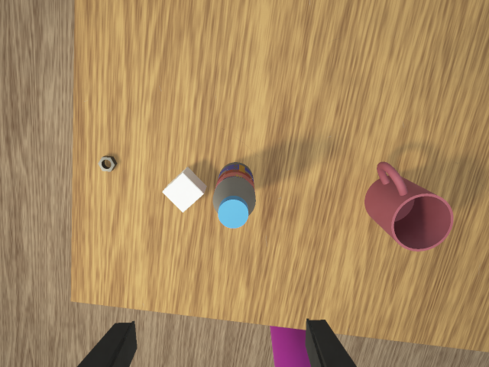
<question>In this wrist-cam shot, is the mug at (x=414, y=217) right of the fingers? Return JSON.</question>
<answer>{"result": true}</answer>
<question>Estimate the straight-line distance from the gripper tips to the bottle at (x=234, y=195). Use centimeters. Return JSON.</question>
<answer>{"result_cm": 19.5}</answer>
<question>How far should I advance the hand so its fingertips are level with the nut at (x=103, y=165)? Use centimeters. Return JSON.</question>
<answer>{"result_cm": 31.3}</answer>
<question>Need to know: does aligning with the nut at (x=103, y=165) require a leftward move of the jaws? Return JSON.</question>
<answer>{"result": true}</answer>
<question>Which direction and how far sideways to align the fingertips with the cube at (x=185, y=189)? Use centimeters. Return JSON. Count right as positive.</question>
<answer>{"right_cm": -6.1}</answer>
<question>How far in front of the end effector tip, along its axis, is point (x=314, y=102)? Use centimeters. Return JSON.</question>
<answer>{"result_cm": 31.4}</answer>
